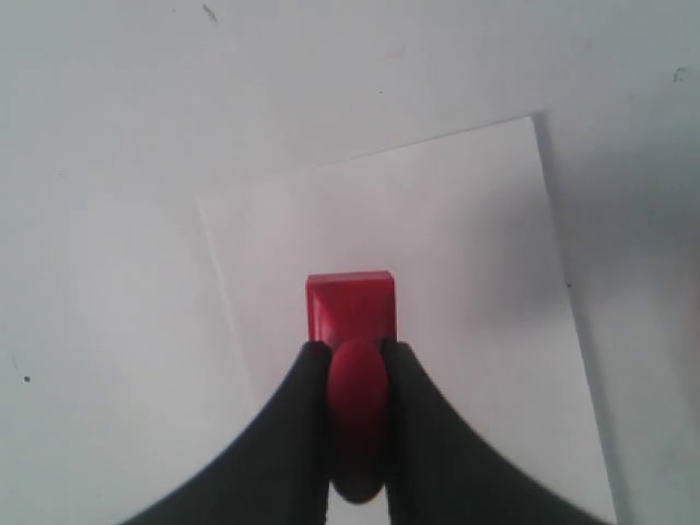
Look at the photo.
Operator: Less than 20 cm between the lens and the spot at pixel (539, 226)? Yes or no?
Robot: Yes
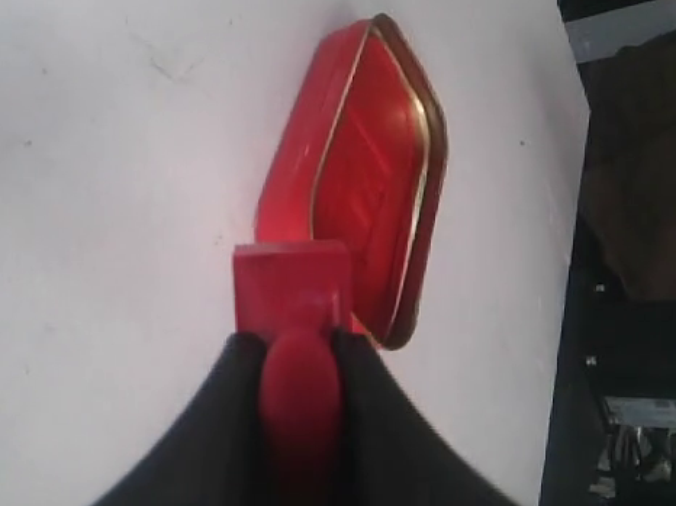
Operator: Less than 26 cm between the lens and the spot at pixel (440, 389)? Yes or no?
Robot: No
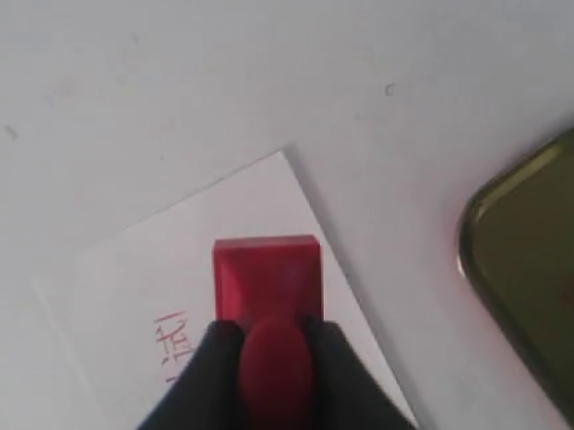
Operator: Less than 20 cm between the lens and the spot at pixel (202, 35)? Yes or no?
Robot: No
